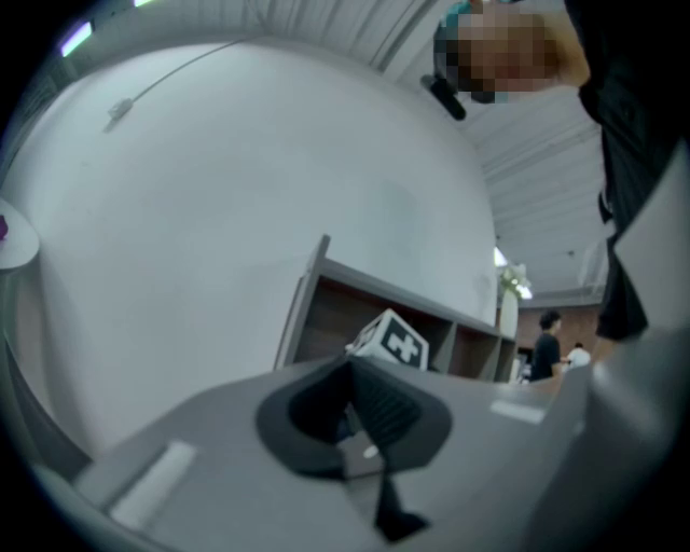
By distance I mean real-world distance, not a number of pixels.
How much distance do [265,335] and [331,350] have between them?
142mm

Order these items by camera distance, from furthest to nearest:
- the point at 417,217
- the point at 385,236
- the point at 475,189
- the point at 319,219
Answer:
the point at 475,189, the point at 417,217, the point at 385,236, the point at 319,219

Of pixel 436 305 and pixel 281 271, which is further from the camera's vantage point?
pixel 436 305

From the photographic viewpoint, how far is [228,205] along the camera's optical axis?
0.294 m

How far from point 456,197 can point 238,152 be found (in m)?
0.874

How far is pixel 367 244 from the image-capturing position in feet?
1.353

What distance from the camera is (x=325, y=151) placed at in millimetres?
403

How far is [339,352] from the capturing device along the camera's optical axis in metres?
0.343

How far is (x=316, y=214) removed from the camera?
37.0 cm

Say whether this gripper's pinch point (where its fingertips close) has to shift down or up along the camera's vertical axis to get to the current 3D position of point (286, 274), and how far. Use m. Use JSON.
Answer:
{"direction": "up", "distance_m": 0.056}

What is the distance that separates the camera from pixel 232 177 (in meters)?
0.301

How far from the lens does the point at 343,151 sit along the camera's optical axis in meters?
0.428

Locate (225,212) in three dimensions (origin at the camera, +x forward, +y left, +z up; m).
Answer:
(0.291, 0.259, 0.136)

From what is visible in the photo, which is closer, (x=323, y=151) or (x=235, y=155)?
(x=235, y=155)

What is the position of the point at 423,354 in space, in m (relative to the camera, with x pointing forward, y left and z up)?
(0.153, -0.081, -0.083)

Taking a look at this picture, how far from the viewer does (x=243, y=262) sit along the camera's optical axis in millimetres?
297

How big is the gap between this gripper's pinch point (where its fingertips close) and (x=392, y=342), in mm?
50

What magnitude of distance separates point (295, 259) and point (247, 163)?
0.911ft

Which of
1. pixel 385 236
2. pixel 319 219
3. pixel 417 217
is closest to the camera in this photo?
pixel 319 219

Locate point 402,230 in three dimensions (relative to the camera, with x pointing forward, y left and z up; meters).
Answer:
(0.469, -0.171, 0.139)

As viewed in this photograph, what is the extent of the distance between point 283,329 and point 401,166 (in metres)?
0.650

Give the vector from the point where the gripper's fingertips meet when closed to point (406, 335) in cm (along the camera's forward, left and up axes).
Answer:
(5.1, -5.6, -1.0)

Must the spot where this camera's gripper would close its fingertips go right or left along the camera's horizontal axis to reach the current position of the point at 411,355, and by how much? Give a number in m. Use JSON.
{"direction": "right", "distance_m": 0.055}

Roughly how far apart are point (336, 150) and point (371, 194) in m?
0.176

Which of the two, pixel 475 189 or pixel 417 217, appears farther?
pixel 475 189

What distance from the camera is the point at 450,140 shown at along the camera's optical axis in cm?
79.3

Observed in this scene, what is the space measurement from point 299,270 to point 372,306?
0.631 feet
